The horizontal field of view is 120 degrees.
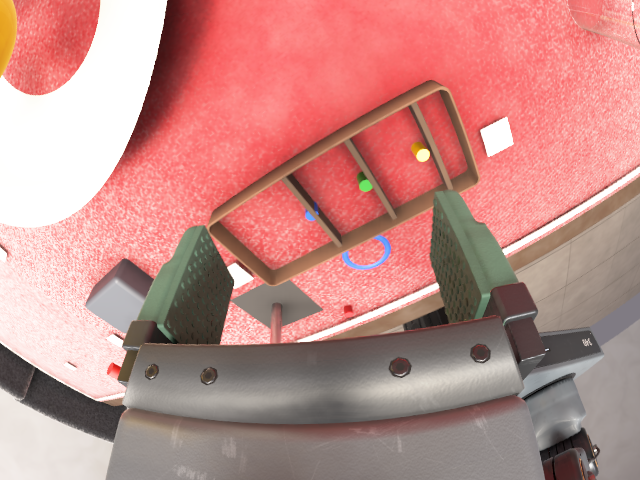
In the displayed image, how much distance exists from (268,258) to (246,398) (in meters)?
0.33

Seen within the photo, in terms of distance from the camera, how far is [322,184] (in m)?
0.32

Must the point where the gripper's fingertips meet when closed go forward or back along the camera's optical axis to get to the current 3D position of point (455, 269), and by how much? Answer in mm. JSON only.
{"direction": "back", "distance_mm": 36}

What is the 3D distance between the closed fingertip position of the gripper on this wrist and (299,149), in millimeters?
183

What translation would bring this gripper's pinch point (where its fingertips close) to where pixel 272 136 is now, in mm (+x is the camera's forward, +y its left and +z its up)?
(148, 46, 99)

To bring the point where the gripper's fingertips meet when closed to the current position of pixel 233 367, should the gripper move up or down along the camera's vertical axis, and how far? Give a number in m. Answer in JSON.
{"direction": "down", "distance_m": 0.029}

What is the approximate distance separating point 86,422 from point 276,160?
121.8cm

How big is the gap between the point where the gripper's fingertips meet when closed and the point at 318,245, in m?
0.24

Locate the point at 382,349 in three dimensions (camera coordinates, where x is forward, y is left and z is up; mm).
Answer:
(62, -13, -24)

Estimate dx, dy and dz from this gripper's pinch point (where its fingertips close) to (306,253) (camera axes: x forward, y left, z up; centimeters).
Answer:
(25.1, 1.8, -1.6)

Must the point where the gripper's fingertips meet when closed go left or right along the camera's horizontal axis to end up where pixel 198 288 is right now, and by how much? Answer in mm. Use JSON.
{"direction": "left", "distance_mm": 49}

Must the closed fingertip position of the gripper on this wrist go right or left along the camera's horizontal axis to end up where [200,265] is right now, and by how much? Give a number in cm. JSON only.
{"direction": "left", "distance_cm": 4.9}

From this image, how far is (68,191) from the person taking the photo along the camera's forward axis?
0.722 feet

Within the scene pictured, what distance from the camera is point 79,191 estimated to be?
0.697 feet

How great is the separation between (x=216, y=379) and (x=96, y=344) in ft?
2.31

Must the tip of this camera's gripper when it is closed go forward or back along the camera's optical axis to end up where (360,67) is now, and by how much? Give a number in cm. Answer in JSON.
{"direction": "forward", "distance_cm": 10.8}

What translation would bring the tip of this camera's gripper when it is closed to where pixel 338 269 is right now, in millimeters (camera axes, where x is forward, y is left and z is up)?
(273, -24, -38)

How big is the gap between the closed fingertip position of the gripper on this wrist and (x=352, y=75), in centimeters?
18.7

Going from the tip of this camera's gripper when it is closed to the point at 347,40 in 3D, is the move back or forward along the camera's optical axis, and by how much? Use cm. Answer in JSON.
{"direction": "forward", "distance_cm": 9.1}

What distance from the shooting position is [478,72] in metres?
0.24
